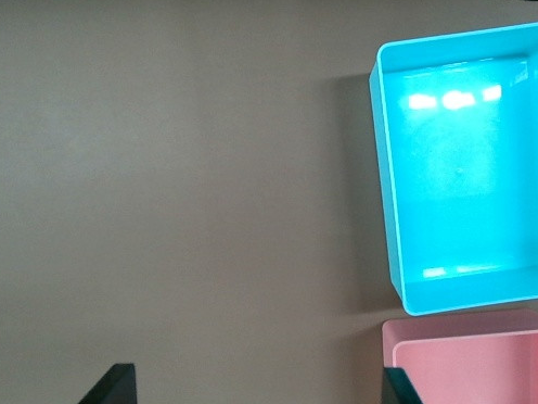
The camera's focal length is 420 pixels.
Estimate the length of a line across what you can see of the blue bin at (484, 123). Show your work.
Physical size ≈ 32.1 cm
Edges: (476, 31), (505, 301)
Size in the image = √((505 − 476)² + (301 − 31)²) = 272 px
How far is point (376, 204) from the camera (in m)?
0.592
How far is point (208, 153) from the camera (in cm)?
58.2
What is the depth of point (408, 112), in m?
0.580
